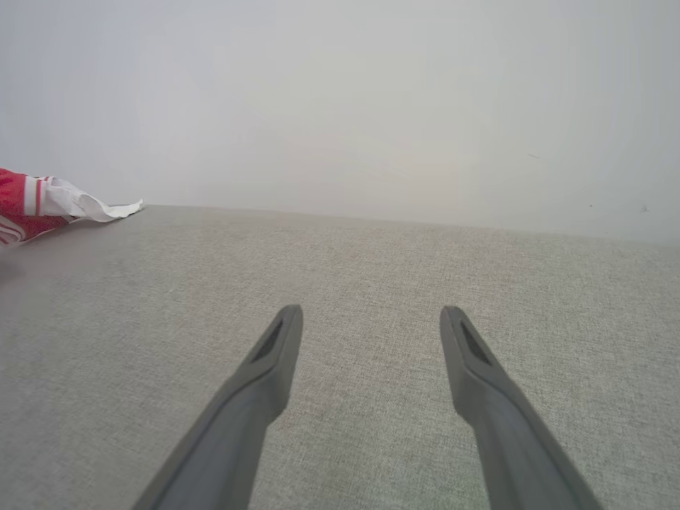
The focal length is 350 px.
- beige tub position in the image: Not in this picture
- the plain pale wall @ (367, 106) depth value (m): 0.482
